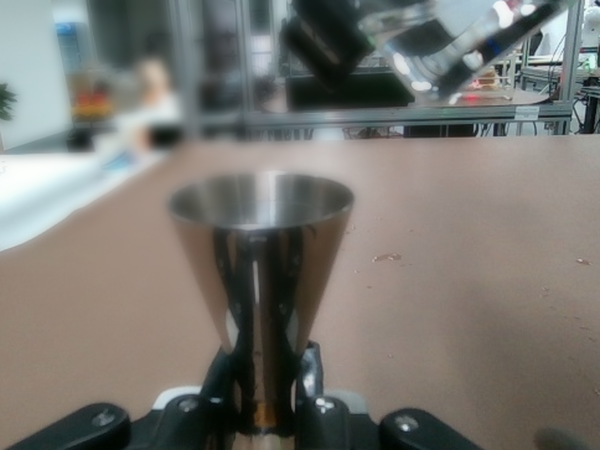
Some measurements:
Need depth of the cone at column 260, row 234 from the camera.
105 millimeters
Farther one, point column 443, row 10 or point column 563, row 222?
point column 563, row 222
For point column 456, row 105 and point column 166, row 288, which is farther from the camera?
point column 456, row 105
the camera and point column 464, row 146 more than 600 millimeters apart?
yes
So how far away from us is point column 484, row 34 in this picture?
208 millimeters
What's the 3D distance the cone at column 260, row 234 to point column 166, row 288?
420 millimeters
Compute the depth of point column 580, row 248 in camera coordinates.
541 millimeters
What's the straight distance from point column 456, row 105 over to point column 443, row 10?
1661 millimeters
